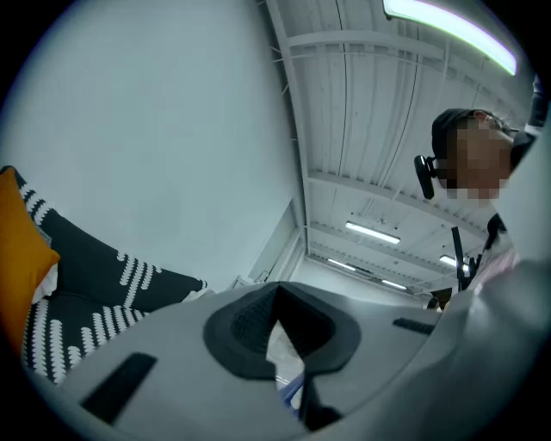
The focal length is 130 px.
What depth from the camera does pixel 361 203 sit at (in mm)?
2156

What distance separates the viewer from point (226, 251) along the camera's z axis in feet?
3.641

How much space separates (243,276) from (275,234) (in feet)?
3.878

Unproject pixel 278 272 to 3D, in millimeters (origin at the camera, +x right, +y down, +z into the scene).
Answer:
(79, 1230, 2933)

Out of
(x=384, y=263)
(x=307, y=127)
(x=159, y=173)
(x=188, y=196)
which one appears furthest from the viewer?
(x=384, y=263)

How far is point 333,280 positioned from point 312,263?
4.479 feet

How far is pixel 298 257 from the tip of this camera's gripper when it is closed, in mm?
4903

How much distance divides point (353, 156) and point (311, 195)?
1.250 metres

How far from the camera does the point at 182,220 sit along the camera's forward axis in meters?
0.684

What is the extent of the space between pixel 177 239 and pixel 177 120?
0.661 meters

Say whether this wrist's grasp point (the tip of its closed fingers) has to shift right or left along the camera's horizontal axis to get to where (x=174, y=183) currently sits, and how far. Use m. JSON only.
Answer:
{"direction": "left", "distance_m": 0.545}

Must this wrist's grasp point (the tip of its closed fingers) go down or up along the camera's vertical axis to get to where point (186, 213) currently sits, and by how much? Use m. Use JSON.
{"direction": "up", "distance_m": 0.097}

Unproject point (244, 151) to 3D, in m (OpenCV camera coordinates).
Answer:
(-0.240, -0.552, 0.949)

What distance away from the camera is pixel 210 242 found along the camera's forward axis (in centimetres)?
91.6

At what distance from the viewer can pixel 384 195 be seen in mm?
1550

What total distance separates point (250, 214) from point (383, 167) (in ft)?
6.030

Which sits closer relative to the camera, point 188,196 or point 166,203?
point 166,203

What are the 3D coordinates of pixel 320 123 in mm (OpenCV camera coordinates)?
(560, -1194, 1336)

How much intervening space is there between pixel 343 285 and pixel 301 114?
22.355 ft

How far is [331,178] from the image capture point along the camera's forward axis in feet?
6.170

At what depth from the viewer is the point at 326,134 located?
143.1 cm

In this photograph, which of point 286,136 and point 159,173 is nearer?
point 159,173

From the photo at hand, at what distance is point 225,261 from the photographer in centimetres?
112.6

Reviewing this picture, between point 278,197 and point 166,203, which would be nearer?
point 166,203

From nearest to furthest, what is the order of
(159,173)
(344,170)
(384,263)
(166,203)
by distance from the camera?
(159,173), (166,203), (344,170), (384,263)

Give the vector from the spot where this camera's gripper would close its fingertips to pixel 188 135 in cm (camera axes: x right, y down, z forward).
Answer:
(-47.0, -50.9, 44.0)

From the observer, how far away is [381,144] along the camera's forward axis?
1.163 meters
